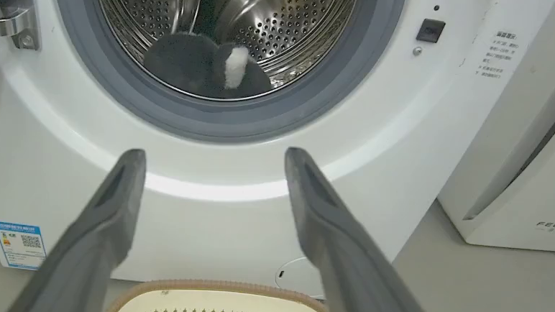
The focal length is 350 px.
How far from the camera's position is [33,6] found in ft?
1.006

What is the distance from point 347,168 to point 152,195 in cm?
25.0

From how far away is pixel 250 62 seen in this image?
0.470 m

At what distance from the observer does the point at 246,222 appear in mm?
491

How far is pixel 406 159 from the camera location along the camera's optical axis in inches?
17.72

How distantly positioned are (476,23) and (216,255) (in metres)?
0.431

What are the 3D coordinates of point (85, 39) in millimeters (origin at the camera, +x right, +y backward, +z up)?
(-198, -335, 120)

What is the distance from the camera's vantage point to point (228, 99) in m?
0.472

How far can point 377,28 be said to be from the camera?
0.367m

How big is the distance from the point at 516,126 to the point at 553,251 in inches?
14.96

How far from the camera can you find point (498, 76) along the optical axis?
0.395 m

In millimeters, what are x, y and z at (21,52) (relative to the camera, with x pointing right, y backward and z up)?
(-273, -333, 111)

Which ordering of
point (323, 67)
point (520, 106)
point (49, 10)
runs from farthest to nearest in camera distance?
point (520, 106) > point (323, 67) > point (49, 10)

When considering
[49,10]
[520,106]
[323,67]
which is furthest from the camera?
[520,106]

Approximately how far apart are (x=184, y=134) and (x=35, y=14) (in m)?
0.203

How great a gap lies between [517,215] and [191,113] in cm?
72.3

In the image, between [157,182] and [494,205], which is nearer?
[157,182]

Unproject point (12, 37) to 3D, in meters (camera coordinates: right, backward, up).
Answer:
(-0.273, -0.319, 0.122)

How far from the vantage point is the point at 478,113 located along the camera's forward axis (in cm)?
42.1

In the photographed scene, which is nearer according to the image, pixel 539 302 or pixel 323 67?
pixel 323 67

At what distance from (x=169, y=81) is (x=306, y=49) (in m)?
0.190

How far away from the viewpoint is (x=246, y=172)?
462 millimetres

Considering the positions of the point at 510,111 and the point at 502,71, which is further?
the point at 510,111
